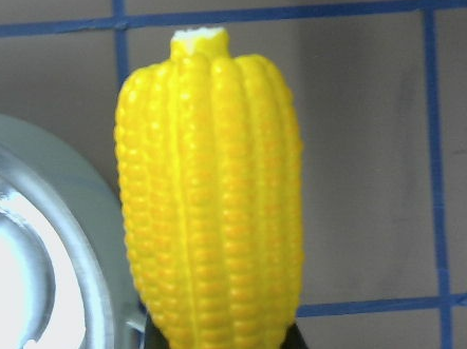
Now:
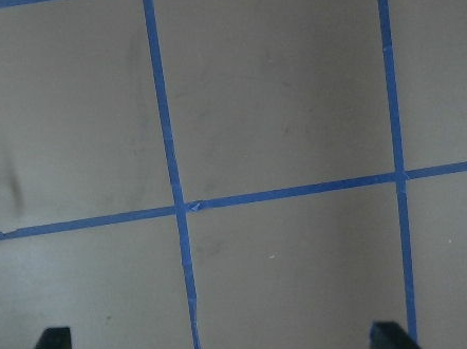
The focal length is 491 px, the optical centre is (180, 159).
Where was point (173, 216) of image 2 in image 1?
[436, 310]
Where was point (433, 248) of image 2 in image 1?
out of view
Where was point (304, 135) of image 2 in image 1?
out of view
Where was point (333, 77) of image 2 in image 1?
out of view
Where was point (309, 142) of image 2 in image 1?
out of view
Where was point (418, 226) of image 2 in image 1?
out of view
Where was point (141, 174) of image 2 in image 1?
[398, 251]
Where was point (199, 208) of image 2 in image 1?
out of view
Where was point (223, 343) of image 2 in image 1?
out of view
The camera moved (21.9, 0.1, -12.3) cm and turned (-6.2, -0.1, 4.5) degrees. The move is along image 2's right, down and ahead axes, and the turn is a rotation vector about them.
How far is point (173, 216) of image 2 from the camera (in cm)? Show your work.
In image 1: (436, 310)
Lens distortion: small
Without the rotation = (436, 310) rotated by (6.2, 0.1, -4.5) degrees = (440, 234)
Disparity in x = 440 - 173 = 267 px
Pixels from centre = 440 - 180 = 260 px
Depth = (focal length * move right - pixels from centre * move ahead) / disparity = (491 * 21.9 - 260 * (-12.3)) / 267 = (10752.9 - (-3198)) / 267 = 13950.9 / 267 = 52.3 cm
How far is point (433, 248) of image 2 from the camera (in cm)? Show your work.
In image 1: out of view, so can't triangulate
Depth by eye: about 53.5 cm
